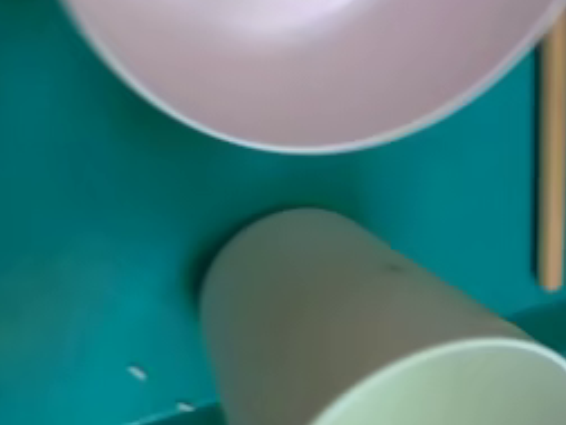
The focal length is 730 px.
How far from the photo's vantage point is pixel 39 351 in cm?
20.5

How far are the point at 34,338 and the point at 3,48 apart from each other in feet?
0.275

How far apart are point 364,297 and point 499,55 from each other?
0.060 meters

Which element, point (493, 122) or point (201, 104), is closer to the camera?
point (201, 104)

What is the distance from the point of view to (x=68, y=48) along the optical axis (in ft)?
0.570

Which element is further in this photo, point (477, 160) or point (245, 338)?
point (477, 160)

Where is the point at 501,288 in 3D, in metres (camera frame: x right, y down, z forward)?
(0.073, 0.026, 0.261)

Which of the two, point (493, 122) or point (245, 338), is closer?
point (245, 338)

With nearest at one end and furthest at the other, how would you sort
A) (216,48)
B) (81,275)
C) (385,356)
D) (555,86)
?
(385,356) < (216,48) < (81,275) < (555,86)

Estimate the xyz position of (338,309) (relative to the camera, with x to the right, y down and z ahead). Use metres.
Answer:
(0.012, 0.021, 0.165)

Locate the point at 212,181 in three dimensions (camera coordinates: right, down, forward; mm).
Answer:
(-20, -9, 203)

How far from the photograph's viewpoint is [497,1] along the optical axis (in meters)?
0.169

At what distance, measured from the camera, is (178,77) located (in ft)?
0.491

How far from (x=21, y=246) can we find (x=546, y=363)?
0.130m

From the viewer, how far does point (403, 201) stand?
230 millimetres

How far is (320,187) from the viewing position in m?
0.217

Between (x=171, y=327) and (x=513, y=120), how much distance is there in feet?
0.395

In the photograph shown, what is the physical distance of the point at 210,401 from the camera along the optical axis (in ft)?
0.776

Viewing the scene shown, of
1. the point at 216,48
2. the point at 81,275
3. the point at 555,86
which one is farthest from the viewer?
the point at 555,86

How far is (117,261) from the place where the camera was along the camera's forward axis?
203mm

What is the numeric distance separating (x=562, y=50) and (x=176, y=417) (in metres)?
0.160

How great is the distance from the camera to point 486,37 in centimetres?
16.8

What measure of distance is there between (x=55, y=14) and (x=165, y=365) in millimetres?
111
